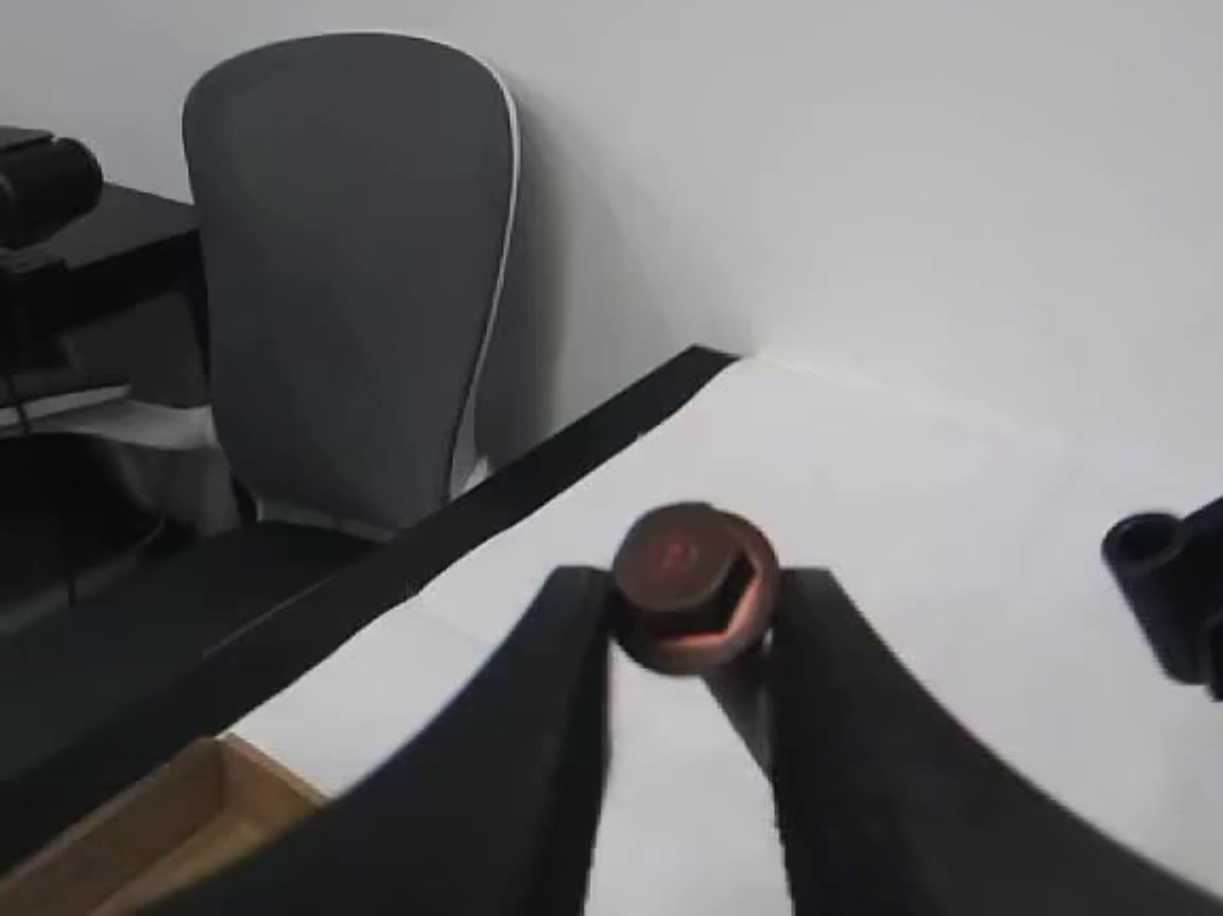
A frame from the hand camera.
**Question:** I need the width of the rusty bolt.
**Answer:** 17 mm wide.

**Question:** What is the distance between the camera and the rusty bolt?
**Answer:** About 108 mm.

